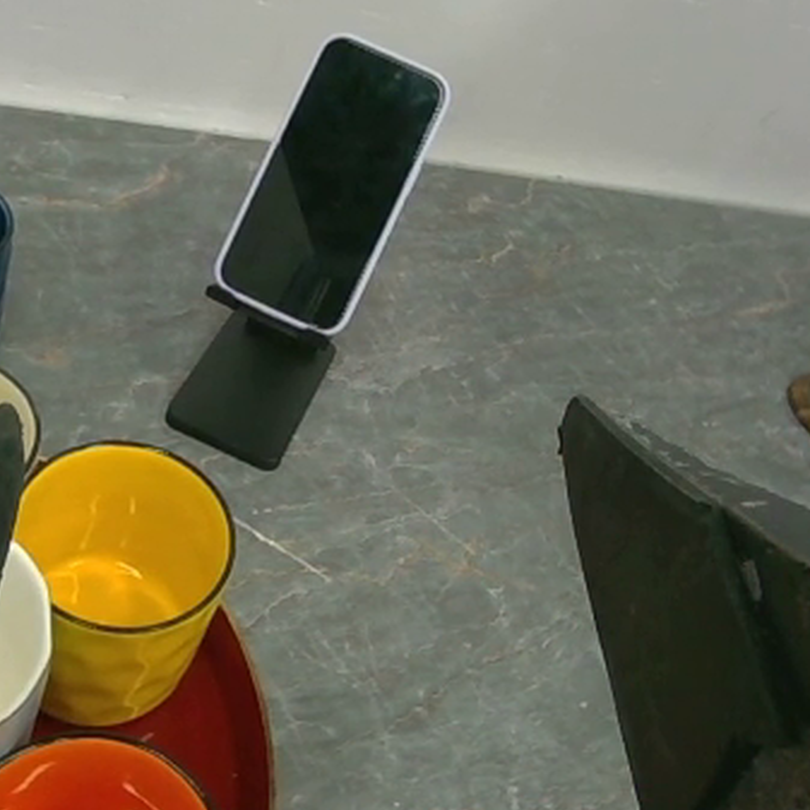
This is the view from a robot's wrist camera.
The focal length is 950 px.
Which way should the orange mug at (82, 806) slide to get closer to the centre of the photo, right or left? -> right
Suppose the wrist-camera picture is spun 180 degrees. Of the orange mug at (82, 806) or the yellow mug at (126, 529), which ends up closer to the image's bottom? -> the yellow mug
